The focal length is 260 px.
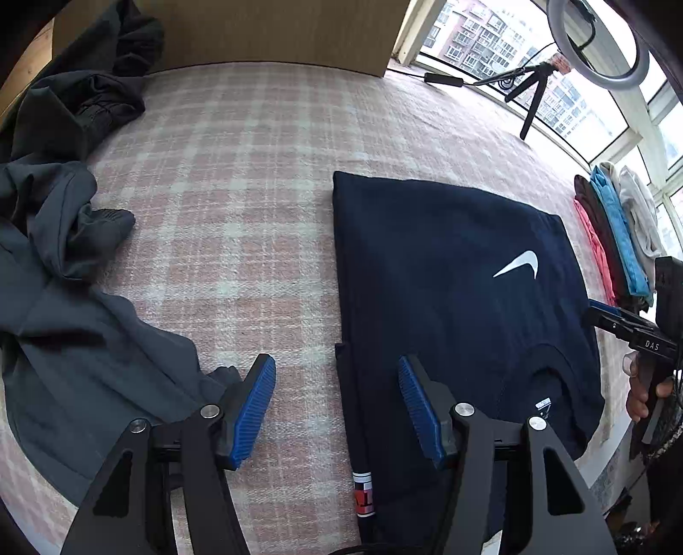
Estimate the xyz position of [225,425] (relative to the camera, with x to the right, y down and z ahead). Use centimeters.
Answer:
(-3.5, 4.2, 6.7)

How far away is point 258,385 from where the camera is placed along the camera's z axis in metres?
0.09

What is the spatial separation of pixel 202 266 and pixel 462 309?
16.0 cm

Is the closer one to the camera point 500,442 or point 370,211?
point 500,442

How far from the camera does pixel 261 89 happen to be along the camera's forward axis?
20.5cm

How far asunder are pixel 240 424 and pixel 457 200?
0.21 metres

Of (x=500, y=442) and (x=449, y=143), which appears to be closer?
(x=500, y=442)

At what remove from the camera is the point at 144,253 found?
12.8cm

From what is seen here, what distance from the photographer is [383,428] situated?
0.12 meters

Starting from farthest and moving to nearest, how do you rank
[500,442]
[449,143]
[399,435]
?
[449,143] > [399,435] > [500,442]

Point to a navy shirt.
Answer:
(451, 299)

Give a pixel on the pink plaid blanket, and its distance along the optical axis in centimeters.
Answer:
[238, 192], 15.8 centimeters

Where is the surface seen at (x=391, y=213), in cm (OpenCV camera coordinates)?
(3.4, -5.1, 16.9)

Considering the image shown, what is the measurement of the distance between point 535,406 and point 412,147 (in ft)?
0.83

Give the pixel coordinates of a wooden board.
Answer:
[238,35]

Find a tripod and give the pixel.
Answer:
[534,97]

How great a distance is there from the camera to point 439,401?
0.265 feet

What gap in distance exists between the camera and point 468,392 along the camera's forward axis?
139 millimetres

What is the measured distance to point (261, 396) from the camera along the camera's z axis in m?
0.09

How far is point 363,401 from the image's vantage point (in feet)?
0.41

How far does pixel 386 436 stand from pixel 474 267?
0.13 metres
